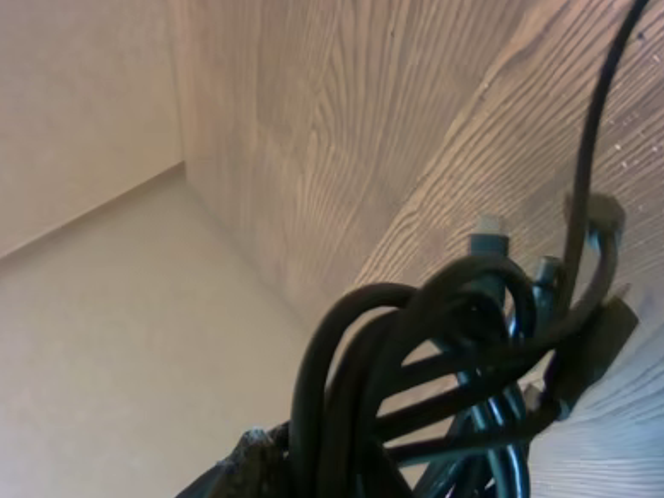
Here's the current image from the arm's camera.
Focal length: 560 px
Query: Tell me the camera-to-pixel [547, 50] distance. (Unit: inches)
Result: 11.8 in
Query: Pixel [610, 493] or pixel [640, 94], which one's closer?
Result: pixel [640, 94]
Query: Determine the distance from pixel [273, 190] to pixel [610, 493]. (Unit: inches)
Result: 19.7 in
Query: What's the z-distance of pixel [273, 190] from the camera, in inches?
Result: 28.5 in
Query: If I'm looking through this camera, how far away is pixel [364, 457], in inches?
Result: 3.2 in
